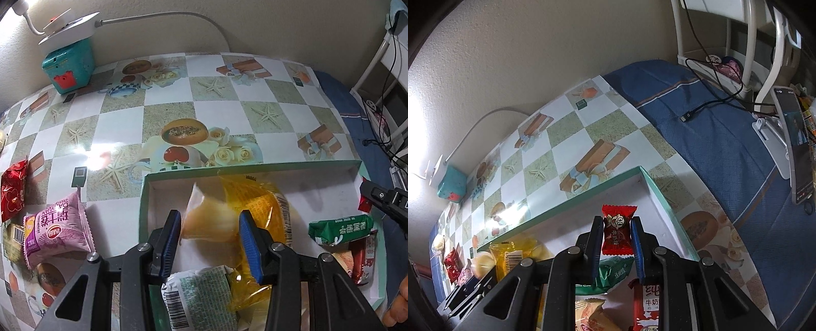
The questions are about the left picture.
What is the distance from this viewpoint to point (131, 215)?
0.480ft

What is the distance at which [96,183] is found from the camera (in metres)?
0.156

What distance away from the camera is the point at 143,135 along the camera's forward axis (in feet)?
0.614

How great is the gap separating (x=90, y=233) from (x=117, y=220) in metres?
0.031

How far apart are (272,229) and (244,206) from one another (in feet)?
0.096

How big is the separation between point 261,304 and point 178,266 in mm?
82

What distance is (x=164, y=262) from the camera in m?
0.068

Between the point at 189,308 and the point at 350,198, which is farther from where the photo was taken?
the point at 350,198

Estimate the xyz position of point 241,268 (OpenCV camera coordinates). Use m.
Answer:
(0.029, 0.079, 0.114)

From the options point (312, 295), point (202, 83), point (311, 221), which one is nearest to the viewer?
point (312, 295)

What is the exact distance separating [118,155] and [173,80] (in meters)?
0.144

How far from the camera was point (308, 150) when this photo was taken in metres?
0.202

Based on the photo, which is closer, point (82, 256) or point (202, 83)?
point (82, 256)

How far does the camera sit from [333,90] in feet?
1.010

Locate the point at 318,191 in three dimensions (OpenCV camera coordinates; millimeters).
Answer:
(138, 31, 174)

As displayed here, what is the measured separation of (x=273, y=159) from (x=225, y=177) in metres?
0.080

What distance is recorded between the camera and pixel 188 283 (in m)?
0.102

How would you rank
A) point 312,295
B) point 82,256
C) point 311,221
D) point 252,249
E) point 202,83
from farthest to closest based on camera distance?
1. point 202,83
2. point 311,221
3. point 82,256
4. point 252,249
5. point 312,295

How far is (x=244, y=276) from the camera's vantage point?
107mm

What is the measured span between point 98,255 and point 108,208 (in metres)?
0.095

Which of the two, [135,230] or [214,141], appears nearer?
[135,230]

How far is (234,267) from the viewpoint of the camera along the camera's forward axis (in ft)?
0.430

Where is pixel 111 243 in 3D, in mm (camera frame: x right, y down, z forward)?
(-86, 71, 131)
